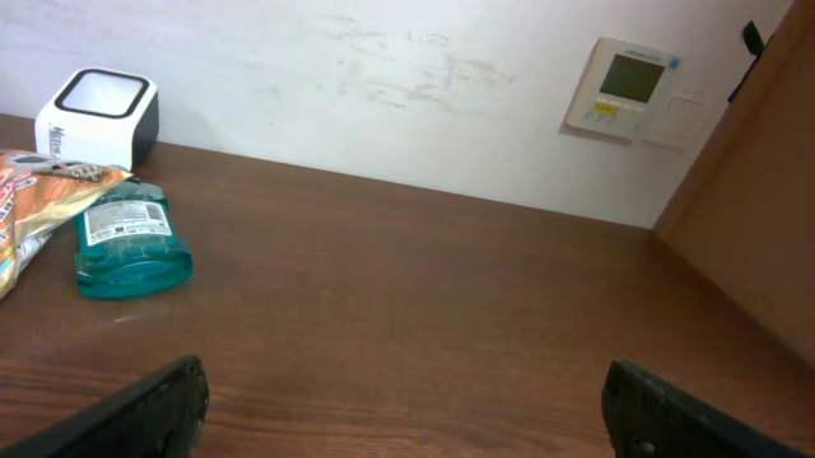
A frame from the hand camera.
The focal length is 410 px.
- Estimate how far the teal bottle at (134, 256) sits to the left or right of the gripper tips.
- left 205 millimeters
- How far must the arm move sideways so the gripper is aligned with the snack packet at (52, 188)?
- left 272 millimeters
